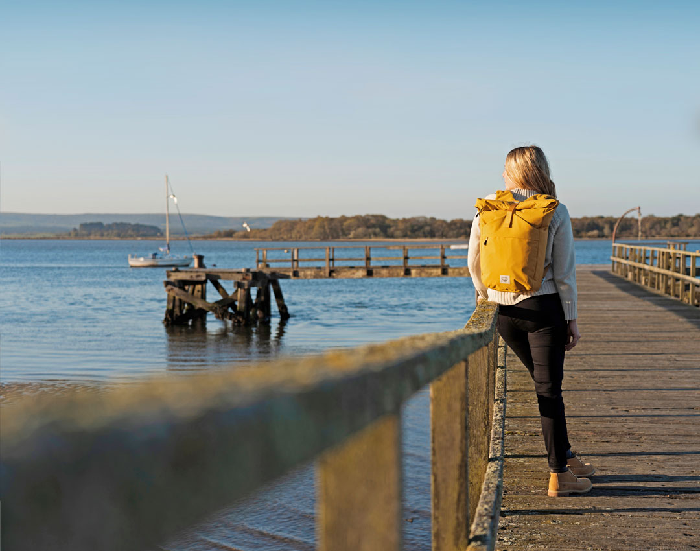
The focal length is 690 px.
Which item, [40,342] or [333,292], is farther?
[333,292]

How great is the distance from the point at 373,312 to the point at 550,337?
97.1 feet

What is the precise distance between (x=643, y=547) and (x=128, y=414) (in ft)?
10.4

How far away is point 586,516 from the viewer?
3381mm

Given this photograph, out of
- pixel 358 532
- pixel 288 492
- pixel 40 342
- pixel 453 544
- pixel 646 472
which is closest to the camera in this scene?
pixel 358 532

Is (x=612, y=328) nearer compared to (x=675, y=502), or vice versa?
(x=675, y=502)

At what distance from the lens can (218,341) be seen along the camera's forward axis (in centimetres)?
2277

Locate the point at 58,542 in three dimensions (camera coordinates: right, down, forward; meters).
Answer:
(-0.18, 0.16, 0.41)

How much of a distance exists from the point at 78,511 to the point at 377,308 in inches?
1360

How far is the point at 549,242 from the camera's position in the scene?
339cm

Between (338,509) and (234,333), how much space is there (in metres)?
23.8

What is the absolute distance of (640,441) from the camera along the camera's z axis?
4598 mm

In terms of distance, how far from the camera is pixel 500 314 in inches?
145

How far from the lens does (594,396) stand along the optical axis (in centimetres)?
596

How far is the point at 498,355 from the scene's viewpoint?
6246 mm

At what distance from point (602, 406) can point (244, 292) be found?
19886 mm

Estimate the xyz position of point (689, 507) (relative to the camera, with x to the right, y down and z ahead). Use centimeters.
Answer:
(174, 118, 350)

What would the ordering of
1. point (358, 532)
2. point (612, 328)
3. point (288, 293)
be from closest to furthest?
1. point (358, 532)
2. point (612, 328)
3. point (288, 293)

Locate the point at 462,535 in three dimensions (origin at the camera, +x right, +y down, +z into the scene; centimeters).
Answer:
(34, 78, 204)

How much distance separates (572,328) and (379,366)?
282cm

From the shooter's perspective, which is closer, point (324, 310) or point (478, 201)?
point (478, 201)

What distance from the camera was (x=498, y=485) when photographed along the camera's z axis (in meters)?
3.06

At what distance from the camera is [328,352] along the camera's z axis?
3.05 ft
